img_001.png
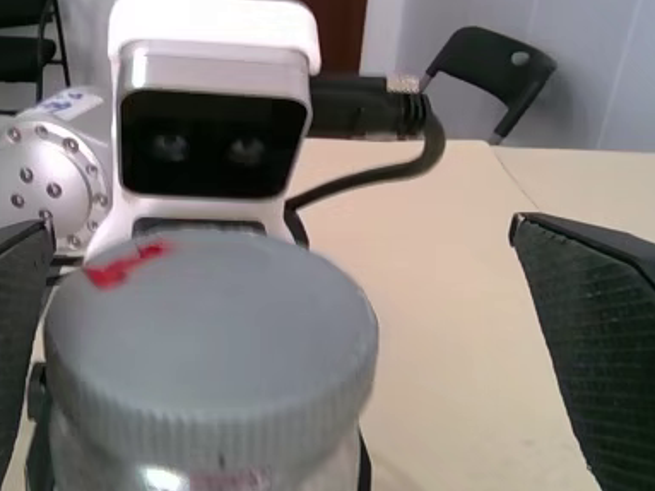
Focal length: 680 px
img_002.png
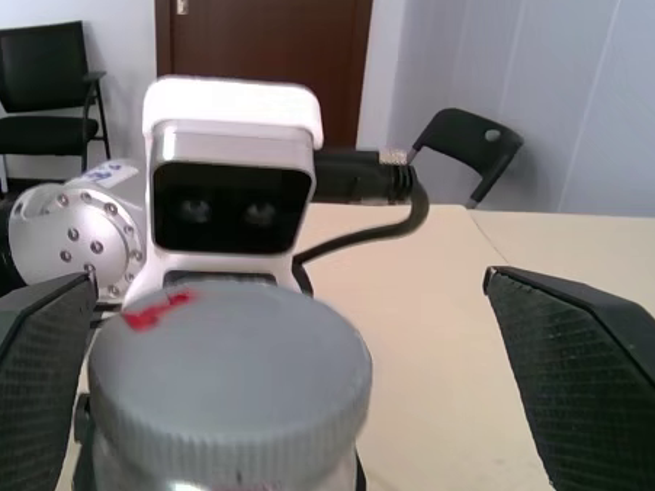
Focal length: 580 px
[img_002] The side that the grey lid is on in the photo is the left.
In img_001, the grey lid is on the left.
